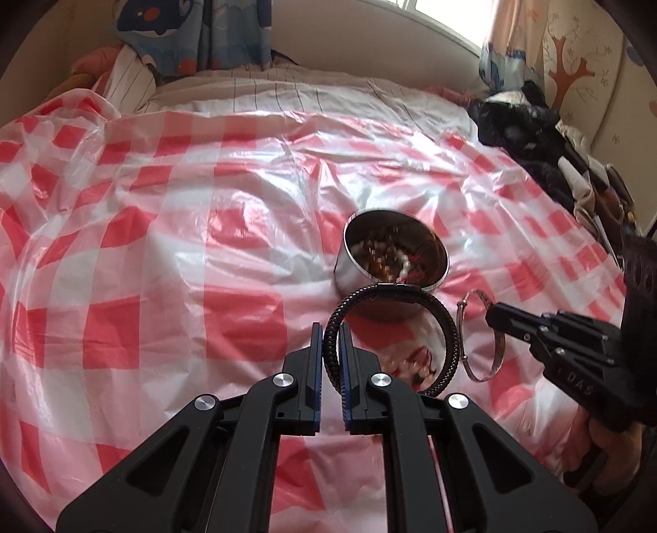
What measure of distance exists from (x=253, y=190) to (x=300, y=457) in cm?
25.6

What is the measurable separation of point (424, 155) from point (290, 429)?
1.762 ft

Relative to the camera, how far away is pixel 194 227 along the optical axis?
214 mm

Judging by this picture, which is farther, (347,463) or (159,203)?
(159,203)

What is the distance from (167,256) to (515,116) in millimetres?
953

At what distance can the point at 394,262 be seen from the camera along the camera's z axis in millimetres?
236

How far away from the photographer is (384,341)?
0.196 metres

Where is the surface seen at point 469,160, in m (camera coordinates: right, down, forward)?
(0.363, -0.271, 0.527)

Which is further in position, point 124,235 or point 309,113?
point 309,113

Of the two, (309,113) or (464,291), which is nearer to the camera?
(464,291)

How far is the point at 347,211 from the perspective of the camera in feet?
0.954

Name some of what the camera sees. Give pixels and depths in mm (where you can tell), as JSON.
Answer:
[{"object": "tin", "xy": [349, 275], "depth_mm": 206}, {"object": "black braided leather bracelet", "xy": [446, 328]}, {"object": "bangle", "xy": [472, 306]}]

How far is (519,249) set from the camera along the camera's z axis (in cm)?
29.0

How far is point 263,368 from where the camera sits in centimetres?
15.1

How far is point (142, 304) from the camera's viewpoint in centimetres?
14.5

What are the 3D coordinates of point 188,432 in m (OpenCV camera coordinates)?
(-0.041, 0.049, 0.055)

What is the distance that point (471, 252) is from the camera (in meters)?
0.274

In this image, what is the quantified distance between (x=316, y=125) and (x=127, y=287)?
0.419 meters
